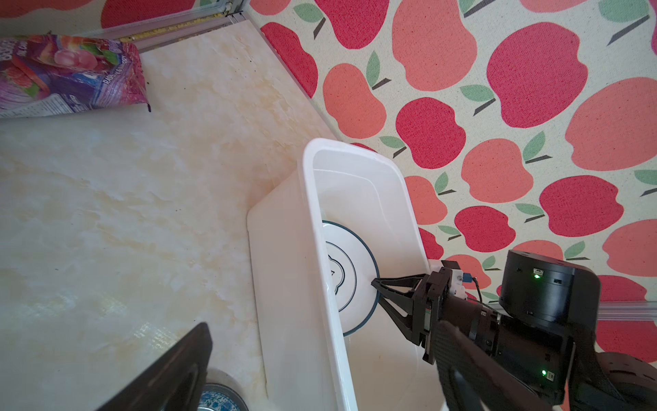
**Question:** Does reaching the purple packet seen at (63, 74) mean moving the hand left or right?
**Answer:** Left.

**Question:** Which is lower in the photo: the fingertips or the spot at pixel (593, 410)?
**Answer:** The spot at pixel (593, 410).

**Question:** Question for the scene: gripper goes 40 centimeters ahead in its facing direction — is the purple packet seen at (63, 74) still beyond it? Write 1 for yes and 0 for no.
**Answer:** 0

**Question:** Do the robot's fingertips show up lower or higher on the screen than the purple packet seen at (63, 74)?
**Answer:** Lower.

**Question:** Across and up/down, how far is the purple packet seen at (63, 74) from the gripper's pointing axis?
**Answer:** 24.3 centimeters to the left, then 9.0 centimeters up.

